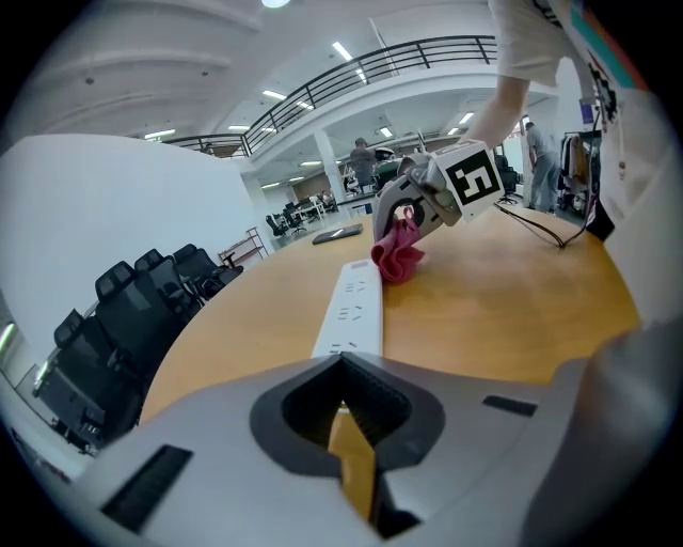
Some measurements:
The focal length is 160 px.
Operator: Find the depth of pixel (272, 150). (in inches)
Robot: 117.2
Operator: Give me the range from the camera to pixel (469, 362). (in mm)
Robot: 101
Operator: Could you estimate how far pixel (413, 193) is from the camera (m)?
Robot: 0.198
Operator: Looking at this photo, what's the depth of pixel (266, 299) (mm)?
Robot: 300
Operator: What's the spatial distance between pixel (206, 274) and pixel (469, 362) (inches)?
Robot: 85.3
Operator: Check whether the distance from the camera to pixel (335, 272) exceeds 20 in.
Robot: No
